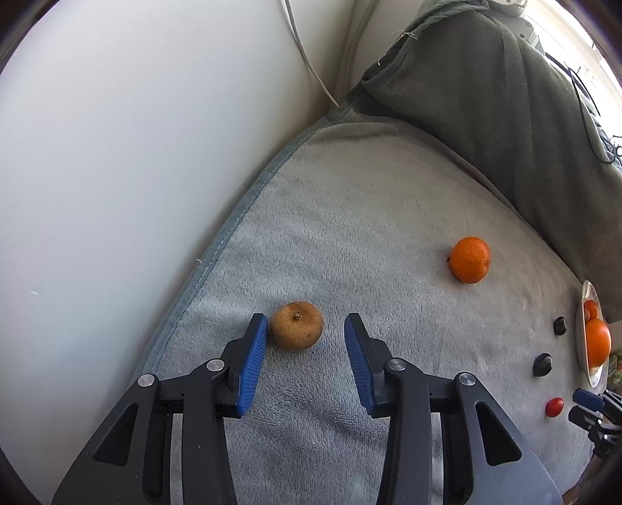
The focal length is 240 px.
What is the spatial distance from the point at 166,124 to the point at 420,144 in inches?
10.36

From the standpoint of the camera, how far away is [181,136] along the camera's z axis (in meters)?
0.091

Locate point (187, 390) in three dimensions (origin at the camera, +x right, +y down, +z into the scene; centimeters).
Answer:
(-3.9, 4.3, 6.2)

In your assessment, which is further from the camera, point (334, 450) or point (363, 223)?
point (363, 223)

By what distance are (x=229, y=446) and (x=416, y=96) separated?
33.1cm

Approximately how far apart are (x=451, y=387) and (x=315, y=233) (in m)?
0.128

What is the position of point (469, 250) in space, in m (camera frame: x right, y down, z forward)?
(0.123, -0.005, 0.151)

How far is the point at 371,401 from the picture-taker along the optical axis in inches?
2.56

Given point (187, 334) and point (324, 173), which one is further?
point (324, 173)

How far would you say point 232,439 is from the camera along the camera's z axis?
0.318 ft

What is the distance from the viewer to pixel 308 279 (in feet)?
0.490

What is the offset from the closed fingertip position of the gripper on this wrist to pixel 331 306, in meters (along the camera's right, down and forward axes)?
(0.015, -0.005, 0.013)

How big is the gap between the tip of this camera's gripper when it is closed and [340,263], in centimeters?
4.7

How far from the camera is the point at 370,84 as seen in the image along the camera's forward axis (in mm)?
191

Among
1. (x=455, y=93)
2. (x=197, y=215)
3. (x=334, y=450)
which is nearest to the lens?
(x=334, y=450)

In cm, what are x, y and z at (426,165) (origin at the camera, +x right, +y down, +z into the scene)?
(13.1, -10.1, 22.3)

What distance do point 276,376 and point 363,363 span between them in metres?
0.059

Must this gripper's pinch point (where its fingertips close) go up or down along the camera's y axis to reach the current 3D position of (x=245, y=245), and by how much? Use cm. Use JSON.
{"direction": "up", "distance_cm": 4.3}

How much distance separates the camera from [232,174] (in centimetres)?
15.2

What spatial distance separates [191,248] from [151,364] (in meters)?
0.079

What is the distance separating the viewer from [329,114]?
225 mm

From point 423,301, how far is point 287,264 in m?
0.099

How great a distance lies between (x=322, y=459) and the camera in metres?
0.098

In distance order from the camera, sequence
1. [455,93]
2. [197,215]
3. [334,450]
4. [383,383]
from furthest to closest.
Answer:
[455,93] → [197,215] → [334,450] → [383,383]

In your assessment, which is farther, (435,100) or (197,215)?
(435,100)

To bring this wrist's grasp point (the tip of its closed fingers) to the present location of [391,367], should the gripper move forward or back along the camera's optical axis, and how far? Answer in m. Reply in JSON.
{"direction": "back", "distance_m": 0.056}

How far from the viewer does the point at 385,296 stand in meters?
0.152
